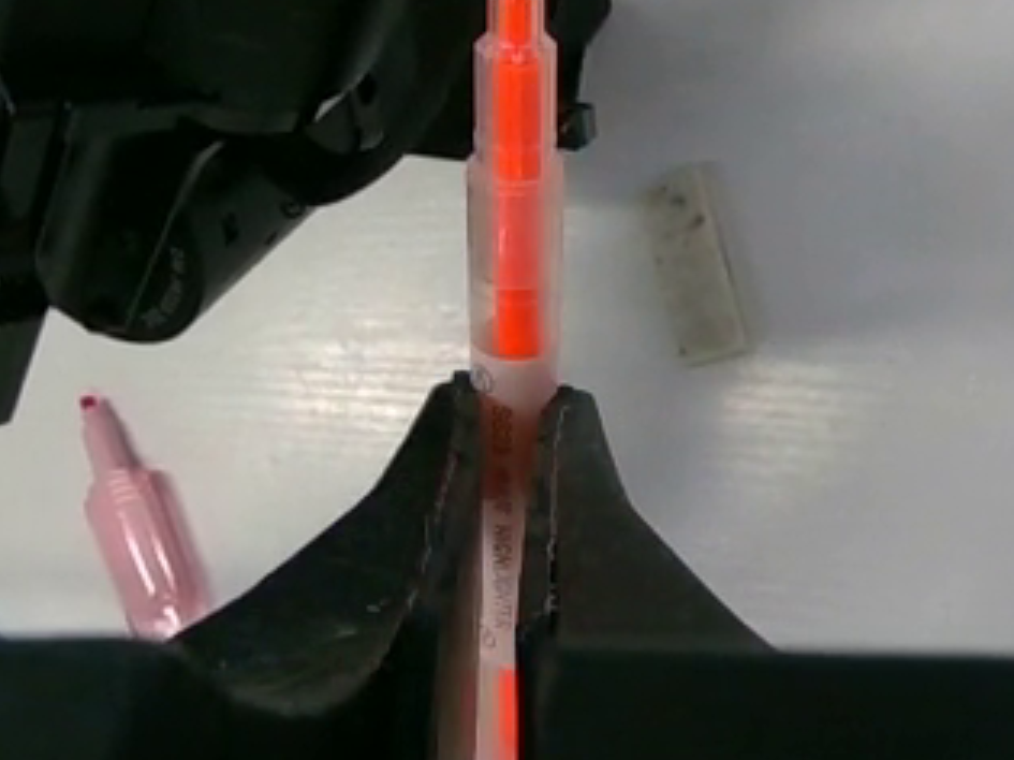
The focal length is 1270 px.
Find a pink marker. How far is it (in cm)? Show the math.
Position in the image: (133, 513)
Opposite edges: (92, 530), (173, 499)
Size in the image = √((173 - 92)² + (530 - 499)²) = 87 px
Actual size ≈ 2.9 cm
Distance = focal length · actual size / size in the image = 1270 · 2.9 / 87 = 42.3 cm
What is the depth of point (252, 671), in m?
0.069
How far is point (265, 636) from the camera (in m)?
0.077
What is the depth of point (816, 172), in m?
0.357
